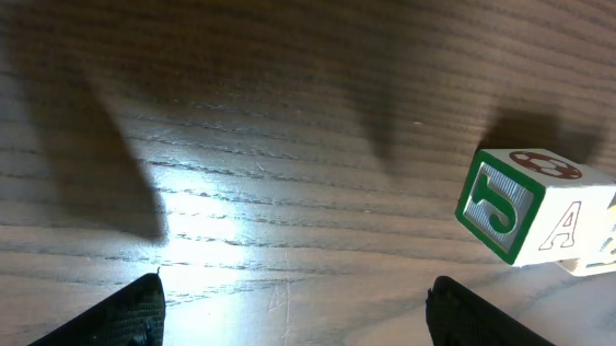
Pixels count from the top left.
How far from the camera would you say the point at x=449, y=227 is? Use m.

About 0.142 m

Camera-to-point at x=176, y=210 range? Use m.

About 0.103 m

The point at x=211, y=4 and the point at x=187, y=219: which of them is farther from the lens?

The point at x=187, y=219

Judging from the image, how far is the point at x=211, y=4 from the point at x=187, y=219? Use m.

About 0.060 m

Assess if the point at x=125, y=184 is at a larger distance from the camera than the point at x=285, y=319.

No

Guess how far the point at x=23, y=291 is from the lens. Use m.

About 0.099 m

